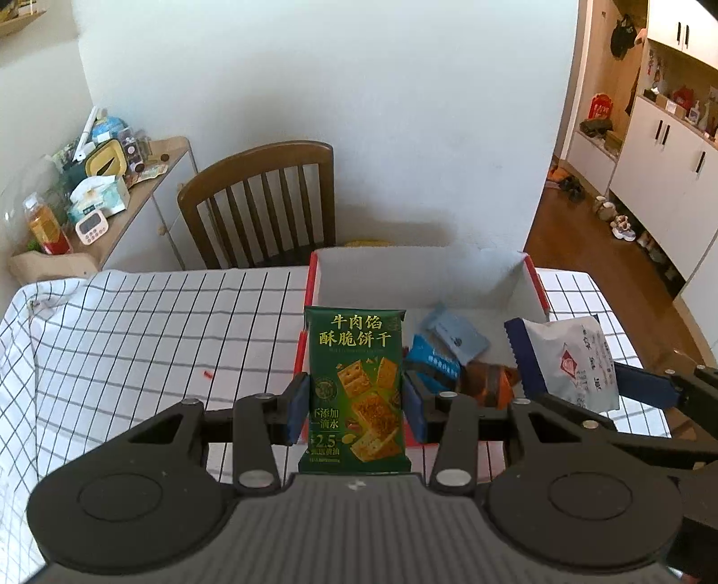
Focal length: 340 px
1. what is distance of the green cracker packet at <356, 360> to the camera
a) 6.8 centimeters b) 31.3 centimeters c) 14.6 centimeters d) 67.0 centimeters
c
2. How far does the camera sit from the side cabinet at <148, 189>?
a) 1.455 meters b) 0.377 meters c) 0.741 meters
c
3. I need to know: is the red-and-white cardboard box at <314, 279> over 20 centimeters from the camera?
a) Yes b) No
a
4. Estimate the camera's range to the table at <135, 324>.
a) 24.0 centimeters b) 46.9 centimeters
b
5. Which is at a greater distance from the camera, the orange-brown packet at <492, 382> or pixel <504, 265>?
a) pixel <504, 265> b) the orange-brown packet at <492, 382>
a
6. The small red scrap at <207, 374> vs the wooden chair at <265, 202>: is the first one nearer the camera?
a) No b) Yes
b
